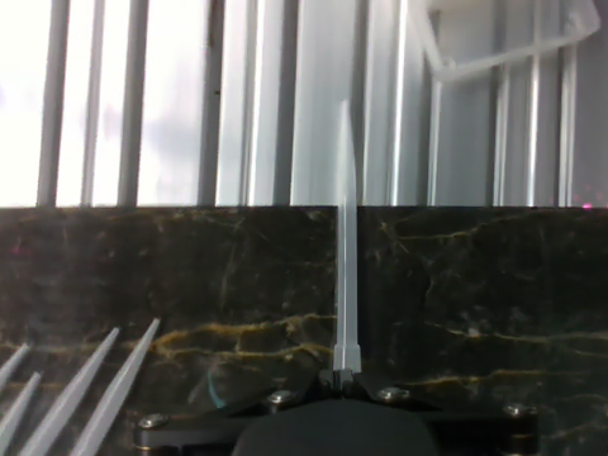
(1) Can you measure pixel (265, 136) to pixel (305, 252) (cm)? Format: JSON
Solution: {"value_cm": 6.7}
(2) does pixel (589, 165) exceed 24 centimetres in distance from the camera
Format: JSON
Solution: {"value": true}
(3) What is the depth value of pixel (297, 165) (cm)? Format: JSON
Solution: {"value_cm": 31.4}
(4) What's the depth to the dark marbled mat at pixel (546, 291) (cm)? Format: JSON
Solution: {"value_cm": 31.8}
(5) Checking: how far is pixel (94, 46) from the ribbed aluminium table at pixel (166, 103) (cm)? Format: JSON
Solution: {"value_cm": 4.7}
